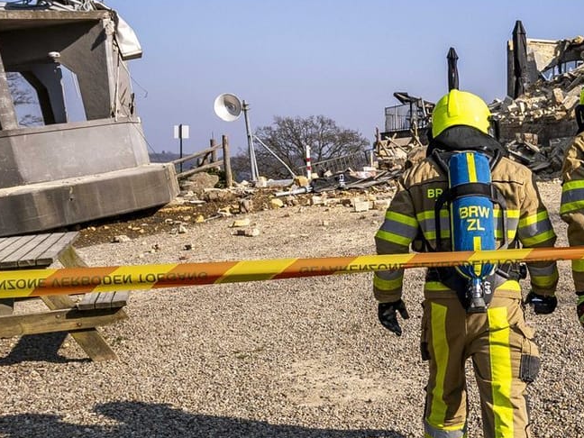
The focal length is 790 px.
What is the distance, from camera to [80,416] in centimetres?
491

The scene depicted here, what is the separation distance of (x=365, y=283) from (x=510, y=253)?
5.23 meters

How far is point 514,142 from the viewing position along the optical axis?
18.2 meters

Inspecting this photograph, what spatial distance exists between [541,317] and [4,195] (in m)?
8.79

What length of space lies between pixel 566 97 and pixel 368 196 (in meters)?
7.15

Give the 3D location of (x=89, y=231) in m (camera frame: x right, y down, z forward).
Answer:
(-3.22, 0.20, 13.58)

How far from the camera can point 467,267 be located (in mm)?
3019

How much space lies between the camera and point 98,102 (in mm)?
14446

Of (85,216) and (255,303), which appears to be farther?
(85,216)

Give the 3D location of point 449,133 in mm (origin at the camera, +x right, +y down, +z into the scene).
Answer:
(663, -354, 3204)

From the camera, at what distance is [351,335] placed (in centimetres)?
629

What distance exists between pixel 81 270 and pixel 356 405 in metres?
2.26

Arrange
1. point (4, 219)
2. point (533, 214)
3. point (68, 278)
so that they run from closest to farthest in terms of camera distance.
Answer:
point (68, 278) < point (533, 214) < point (4, 219)

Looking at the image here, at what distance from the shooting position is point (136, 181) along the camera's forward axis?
13988mm

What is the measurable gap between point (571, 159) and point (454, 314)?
2.98 feet

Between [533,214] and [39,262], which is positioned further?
[39,262]

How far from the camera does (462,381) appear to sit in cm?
334

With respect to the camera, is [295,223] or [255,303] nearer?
[255,303]

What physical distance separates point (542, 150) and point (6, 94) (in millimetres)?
11159

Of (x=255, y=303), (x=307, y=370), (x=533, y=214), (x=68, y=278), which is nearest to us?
(x=68, y=278)

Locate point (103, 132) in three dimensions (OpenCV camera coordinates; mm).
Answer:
(-3164, -1511, 14278)

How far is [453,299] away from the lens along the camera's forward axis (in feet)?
10.2

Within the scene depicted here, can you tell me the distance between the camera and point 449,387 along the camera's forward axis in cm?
333
